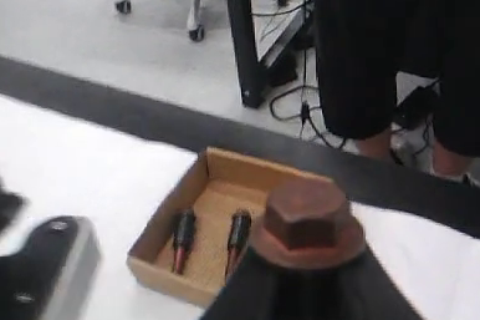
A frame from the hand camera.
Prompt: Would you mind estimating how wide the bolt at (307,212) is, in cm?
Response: A gripper closing on the bolt at (307,212) needs an opening of about 1.4 centimetres.

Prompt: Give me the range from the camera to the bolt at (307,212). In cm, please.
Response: Measured from the camera, the bolt at (307,212) is 9.9 centimetres away.

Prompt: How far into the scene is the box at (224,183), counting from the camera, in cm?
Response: The distance from the camera to the box at (224,183) is 68.4 centimetres.

